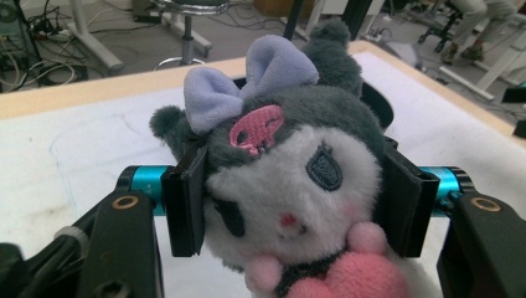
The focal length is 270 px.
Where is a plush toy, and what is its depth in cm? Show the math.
Position in the image: (289, 129)
Edge pixels: (205, 211), (382, 150)
Span in pixels = sqrt((382 - 205)^2 + (211 - 150)^2) = 187 px
Real span: about 5.9 cm
Distance = focal length * real span / span in pixels = 270 * 5.9 / 187 = 8.5 cm
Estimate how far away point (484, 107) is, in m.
2.090
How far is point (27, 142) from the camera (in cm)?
25.1
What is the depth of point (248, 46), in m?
1.911
